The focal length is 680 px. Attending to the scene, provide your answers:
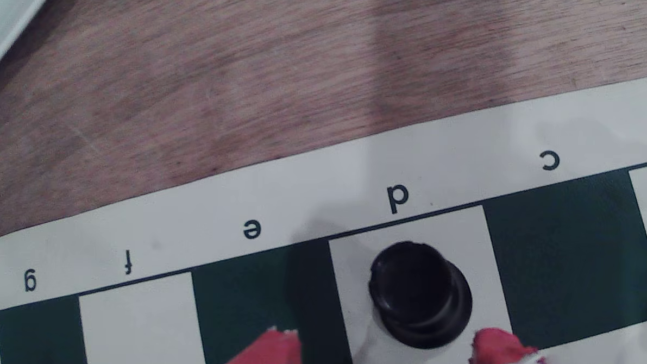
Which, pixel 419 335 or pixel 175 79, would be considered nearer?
pixel 419 335

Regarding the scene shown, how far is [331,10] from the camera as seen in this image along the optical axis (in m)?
0.181

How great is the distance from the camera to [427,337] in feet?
0.468

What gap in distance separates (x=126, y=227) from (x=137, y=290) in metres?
0.018

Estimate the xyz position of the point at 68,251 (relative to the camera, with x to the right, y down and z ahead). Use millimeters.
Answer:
(-75, 19, 179)

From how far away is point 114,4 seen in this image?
20.2cm

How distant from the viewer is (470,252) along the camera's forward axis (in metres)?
0.153

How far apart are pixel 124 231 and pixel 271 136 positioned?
4.8 cm

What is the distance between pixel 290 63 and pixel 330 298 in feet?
0.210

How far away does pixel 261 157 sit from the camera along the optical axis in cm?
17.2

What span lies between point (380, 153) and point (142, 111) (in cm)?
7.2

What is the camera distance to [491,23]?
16.9cm

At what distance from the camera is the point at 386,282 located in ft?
0.442

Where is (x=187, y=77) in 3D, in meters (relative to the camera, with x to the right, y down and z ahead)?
(-0.040, -0.030, 0.185)

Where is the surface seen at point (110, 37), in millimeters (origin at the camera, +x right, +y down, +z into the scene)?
(-70, -47, 198)

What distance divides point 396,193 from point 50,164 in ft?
0.354

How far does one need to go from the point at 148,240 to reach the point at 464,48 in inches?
3.83

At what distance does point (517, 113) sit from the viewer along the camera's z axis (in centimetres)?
15.9

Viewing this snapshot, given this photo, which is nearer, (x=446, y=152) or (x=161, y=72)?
(x=446, y=152)

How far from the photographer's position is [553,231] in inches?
5.88

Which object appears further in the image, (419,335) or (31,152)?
(31,152)
